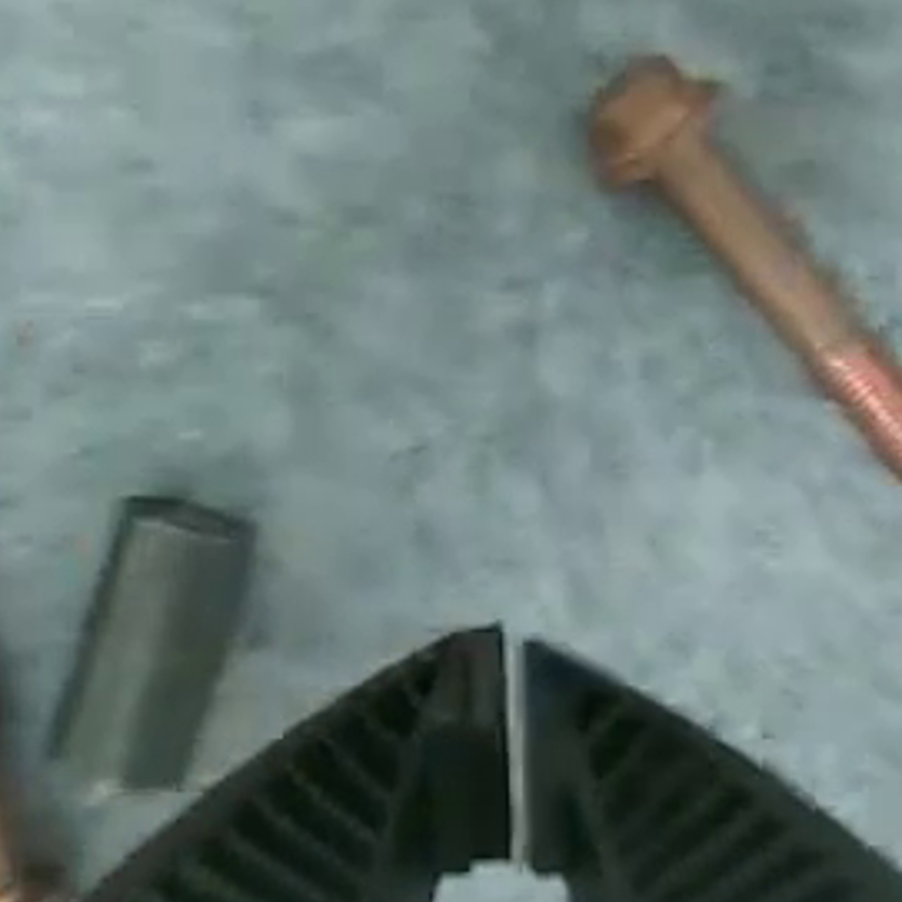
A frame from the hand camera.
Need the dark sleeve's length. In centimetres, please. No need to be exact.
Answer: 4 cm, roughly.
The dark sleeve: how wide? In centimetres, please. No need to be exact.
Answer: I'd estimate 2 cm.
